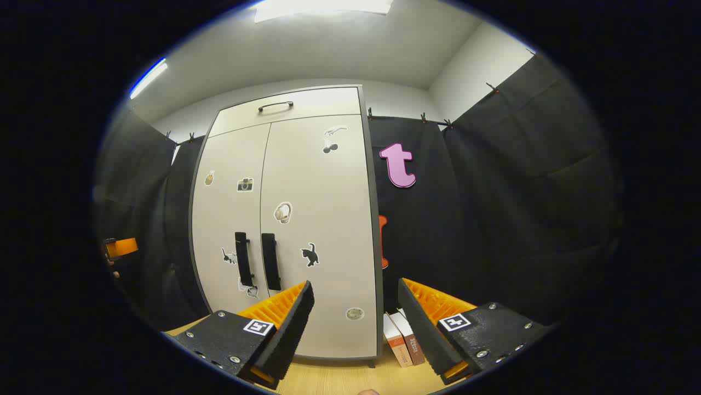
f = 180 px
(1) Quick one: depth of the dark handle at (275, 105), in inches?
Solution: about 17.1 in
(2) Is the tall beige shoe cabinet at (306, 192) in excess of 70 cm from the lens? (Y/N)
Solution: N
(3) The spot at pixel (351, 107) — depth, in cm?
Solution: about 42.8 cm
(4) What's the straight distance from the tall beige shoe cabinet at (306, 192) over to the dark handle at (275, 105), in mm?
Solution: about 356 mm
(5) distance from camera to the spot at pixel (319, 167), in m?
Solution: about 0.392 m
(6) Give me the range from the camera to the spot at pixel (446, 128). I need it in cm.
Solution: about 87.8 cm
